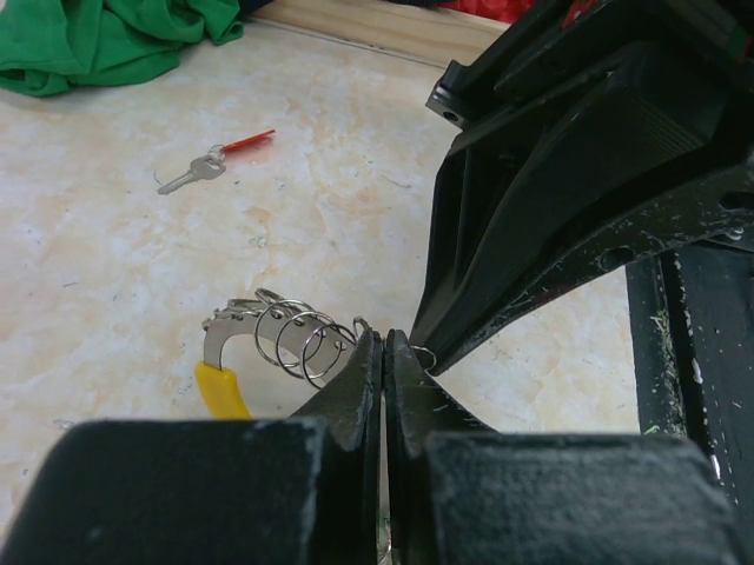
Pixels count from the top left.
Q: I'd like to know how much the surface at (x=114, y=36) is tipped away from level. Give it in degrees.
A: 55°
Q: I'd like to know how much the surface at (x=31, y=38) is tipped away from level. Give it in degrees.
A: 47°
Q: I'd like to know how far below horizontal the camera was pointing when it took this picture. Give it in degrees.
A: 54°
